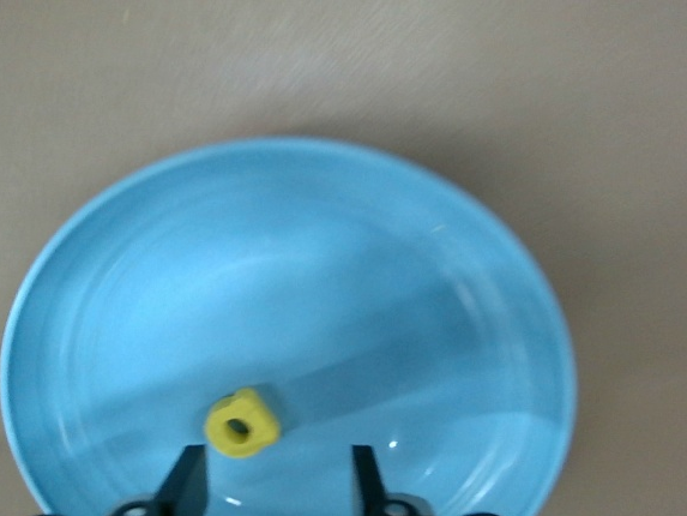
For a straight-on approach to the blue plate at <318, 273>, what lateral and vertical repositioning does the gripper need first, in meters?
0.014 m right / 0.069 m up.
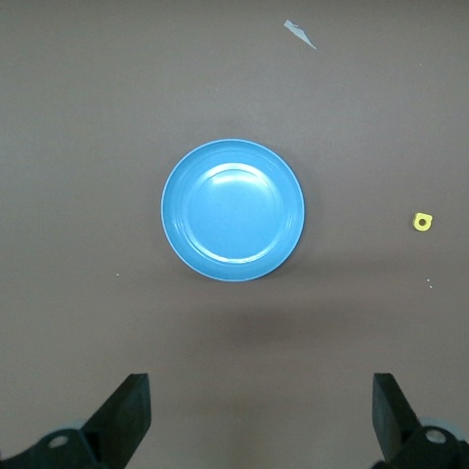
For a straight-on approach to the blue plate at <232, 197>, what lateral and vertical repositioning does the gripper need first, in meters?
0.067 m left / 0.087 m up.
